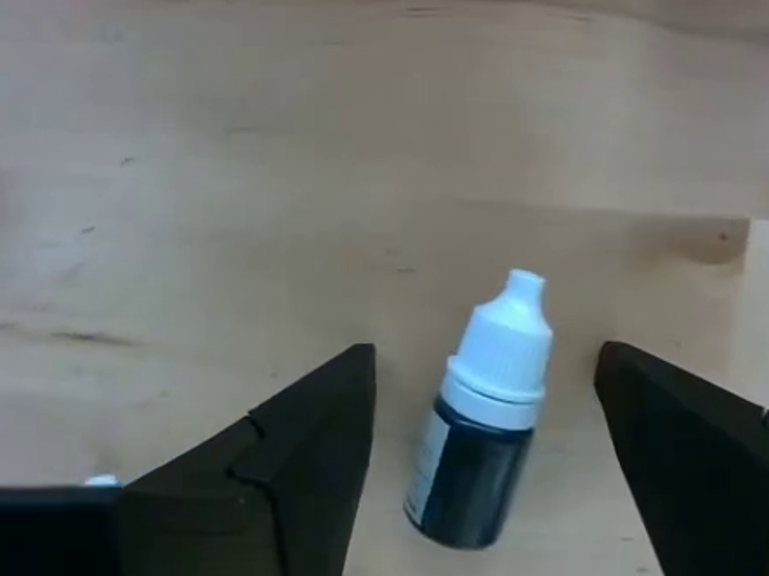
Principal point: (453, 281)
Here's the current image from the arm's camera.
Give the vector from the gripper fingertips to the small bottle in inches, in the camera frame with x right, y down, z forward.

(-0.3, 0.5, -0.6)

